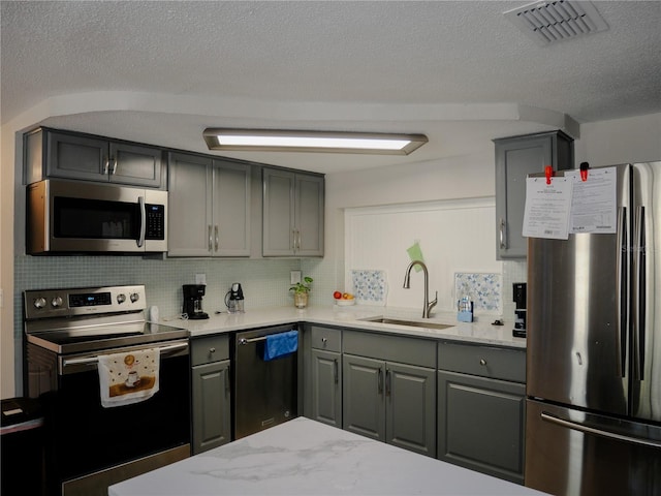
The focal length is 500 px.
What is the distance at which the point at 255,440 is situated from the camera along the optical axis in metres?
1.33

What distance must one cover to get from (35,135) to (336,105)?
1.71 metres

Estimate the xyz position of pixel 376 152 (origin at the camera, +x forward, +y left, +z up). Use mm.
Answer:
(3186, -292, 607)

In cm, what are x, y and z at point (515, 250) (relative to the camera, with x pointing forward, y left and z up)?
(308, -114, -2)

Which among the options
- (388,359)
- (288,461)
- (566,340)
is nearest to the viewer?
(288,461)

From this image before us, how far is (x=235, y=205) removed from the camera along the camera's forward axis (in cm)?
377

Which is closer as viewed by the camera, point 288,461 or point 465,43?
point 288,461

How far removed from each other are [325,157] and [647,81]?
6.62 feet

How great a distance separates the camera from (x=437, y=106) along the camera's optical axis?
2637 millimetres

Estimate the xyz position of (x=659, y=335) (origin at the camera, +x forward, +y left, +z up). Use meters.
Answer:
(2.12, -1.39, -0.37)

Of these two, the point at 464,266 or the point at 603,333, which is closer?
the point at 603,333

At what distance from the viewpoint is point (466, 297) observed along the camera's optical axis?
11.9 ft

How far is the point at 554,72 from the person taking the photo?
2.23m

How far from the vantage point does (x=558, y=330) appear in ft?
7.86

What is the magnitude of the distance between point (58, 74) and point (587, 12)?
7.06ft

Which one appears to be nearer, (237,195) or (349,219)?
(237,195)

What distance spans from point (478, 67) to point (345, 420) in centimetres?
247

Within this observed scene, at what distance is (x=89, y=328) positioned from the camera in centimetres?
312

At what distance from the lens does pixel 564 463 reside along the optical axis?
237 centimetres

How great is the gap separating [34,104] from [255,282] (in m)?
2.15

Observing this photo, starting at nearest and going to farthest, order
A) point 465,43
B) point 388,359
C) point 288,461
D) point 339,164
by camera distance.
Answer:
point 288,461 → point 465,43 → point 388,359 → point 339,164

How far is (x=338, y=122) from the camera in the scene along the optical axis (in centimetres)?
271

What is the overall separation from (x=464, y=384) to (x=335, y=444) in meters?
1.82
